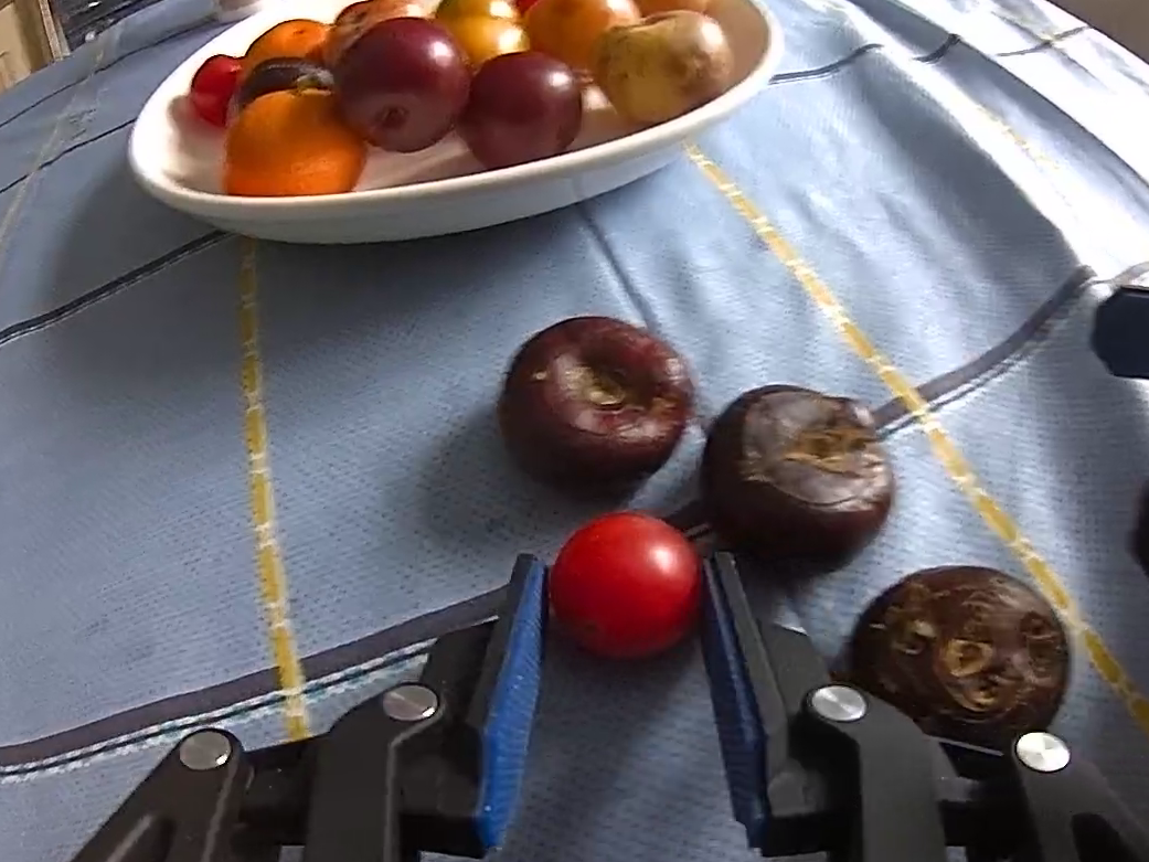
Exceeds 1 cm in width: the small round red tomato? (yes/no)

yes

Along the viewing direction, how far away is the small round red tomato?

10.9 cm

